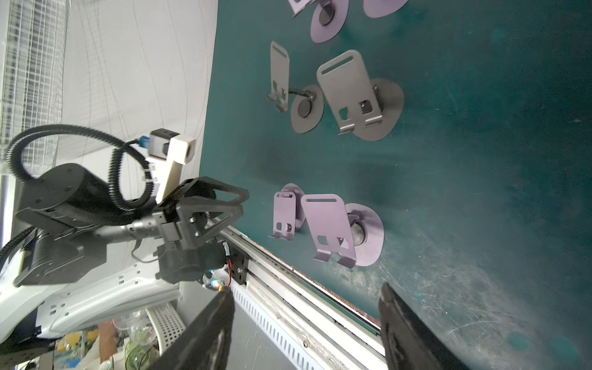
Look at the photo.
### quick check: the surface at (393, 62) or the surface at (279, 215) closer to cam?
The surface at (393, 62)

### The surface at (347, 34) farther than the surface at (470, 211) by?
4.9 inches

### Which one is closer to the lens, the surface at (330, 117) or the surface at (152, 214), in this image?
The surface at (152, 214)

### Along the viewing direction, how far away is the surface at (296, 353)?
14.7 inches

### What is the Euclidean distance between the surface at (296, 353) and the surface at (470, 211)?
13.9 inches

